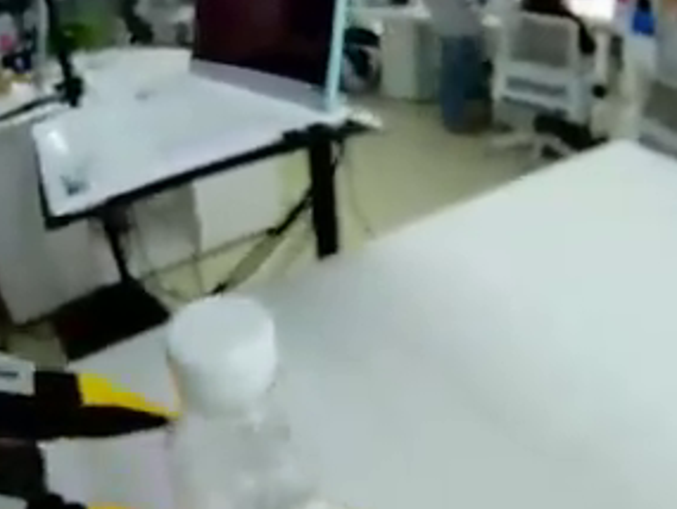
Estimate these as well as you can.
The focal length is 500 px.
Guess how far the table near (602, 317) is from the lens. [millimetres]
416 mm or so.
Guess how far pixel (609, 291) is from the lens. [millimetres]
451 mm or so.
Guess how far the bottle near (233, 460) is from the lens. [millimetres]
157 mm or so.
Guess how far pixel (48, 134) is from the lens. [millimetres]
500 mm or so.
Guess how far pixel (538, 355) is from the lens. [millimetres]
379 mm or so.
